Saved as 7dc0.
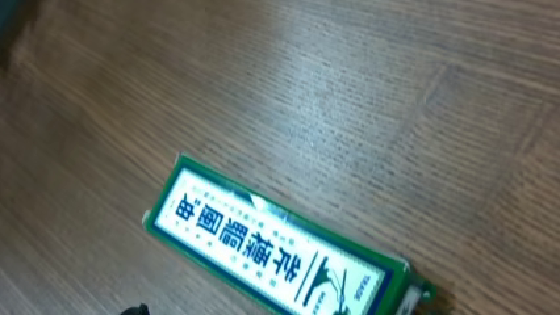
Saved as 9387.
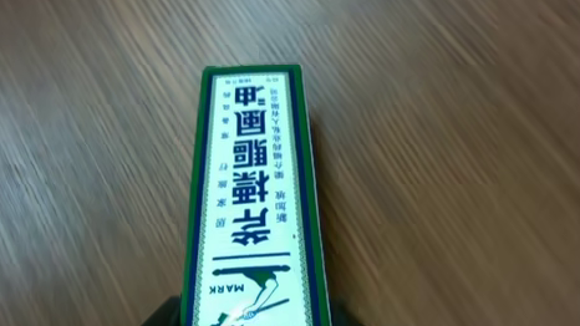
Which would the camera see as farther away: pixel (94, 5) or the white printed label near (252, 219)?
pixel (94, 5)
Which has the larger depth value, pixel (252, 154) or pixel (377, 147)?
pixel (377, 147)
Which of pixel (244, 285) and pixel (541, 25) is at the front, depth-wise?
pixel (244, 285)
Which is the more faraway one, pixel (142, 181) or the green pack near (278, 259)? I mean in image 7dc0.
pixel (142, 181)
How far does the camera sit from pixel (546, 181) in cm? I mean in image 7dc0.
12.9 cm
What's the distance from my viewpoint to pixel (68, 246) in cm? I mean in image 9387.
15.1 cm
